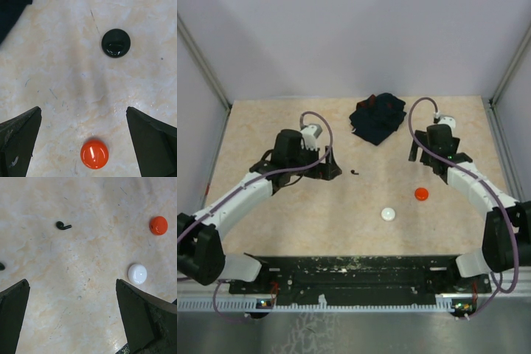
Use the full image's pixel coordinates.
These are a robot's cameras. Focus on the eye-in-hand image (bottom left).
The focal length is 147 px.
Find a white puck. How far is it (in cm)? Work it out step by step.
Position in the image: (137, 273)
Edges: (137, 263), (137, 284)
Size in the image = 284 − 263 = 21 px
Real size ≈ 4.9 cm
Distance from the camera = focal length × real size / size in the image = 147 × 4.9 / 21 = 34.3 cm
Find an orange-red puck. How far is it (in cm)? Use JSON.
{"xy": [158, 225], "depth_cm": 36.5}
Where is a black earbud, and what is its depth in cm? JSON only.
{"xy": [60, 225], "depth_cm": 28.7}
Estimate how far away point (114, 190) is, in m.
0.34
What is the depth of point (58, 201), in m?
0.29
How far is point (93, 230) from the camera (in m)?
0.32
